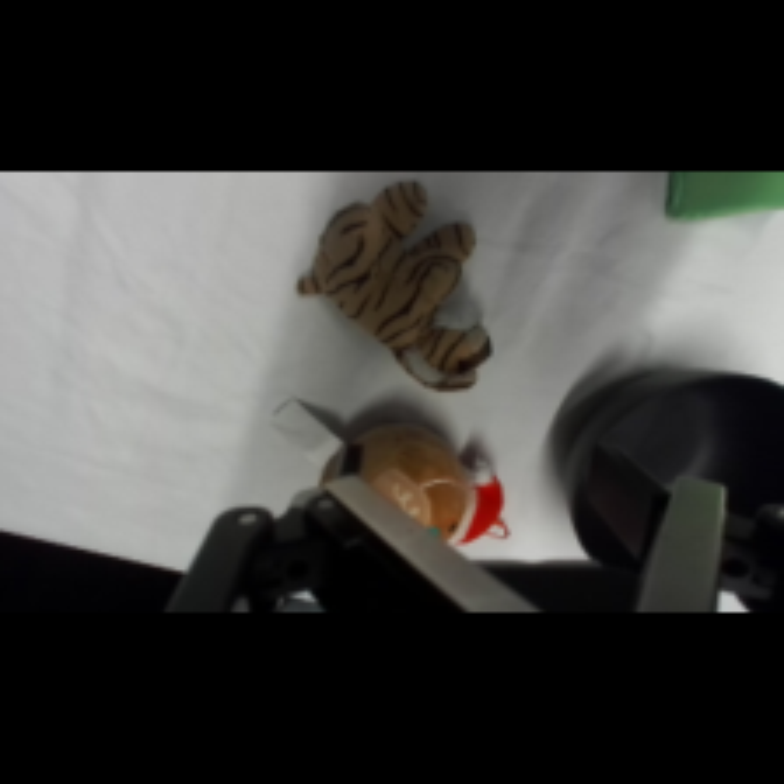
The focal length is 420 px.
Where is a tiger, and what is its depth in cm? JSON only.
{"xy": [400, 281], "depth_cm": 24.6}
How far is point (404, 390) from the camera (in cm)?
33.5
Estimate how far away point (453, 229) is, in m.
0.276
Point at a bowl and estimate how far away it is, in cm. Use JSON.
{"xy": [673, 439], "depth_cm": 35.2}
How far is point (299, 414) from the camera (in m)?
0.329
